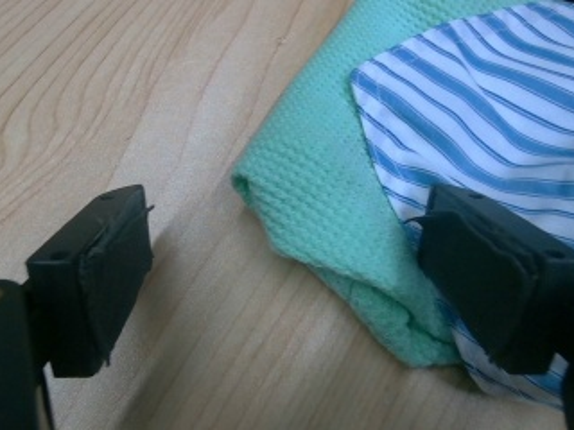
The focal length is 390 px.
Question: Which one's further back, the spot at pixel x=508, y=377 or the striped cloth at x=506, y=115? Reply in plain English.
Answer: Of the spot at pixel x=508, y=377 and the striped cloth at x=506, y=115, the more remote from the camera is the striped cloth at x=506, y=115.

Question: How far off is the green cloth at x=309, y=180 from whoever took this picture? Report lengths in centimetres. Reply in plain English.
Answer: In this image, the depth of the green cloth at x=309, y=180 is roughly 9.1 cm.

Question: depth check: the spot at pixel x=368, y=375 beyond the spot at pixel x=26, y=36? Write 1 for yes and 0 for no.
Answer: 0

Question: i need the depth for the spot at pixel x=131, y=362
Report lengths in centimetres. Reply in plain English.
Answer: The spot at pixel x=131, y=362 lies at roughly 9.2 cm from the camera.

